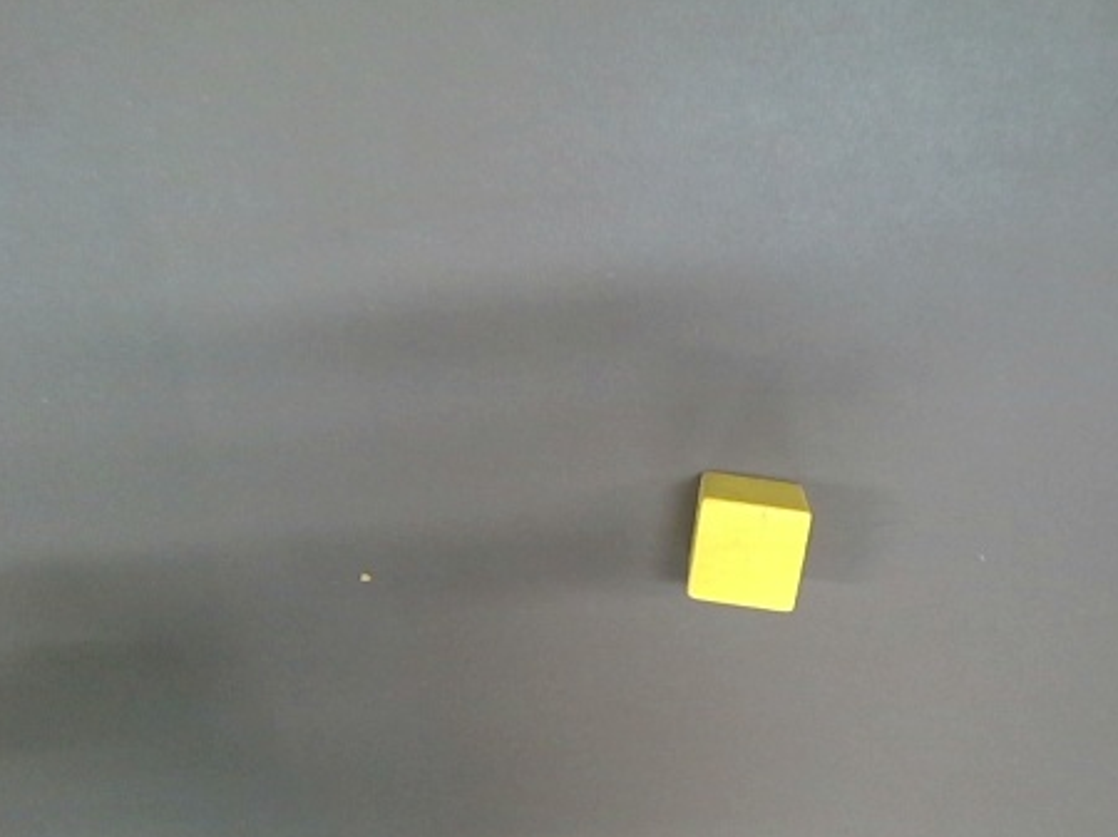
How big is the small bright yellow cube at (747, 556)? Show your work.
True size ≈ 6.2 cm
Opposite edges: (740, 608), (759, 477)
Size in the image = sqrt((759 - 740)^2 + (608 - 477)^2) = 132 px
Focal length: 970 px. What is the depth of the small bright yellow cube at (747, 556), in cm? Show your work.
Depth = focal length * true size / size in the image = 970 * 6.2 / 132 = 45.6 cm
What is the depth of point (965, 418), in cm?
46.0
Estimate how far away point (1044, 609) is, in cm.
49.2
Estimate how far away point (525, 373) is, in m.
0.46
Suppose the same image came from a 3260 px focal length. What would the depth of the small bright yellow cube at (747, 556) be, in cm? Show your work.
Depth = focal length * true size / size in the image = 3260 * 6.2 / 132 = 153.1 cm
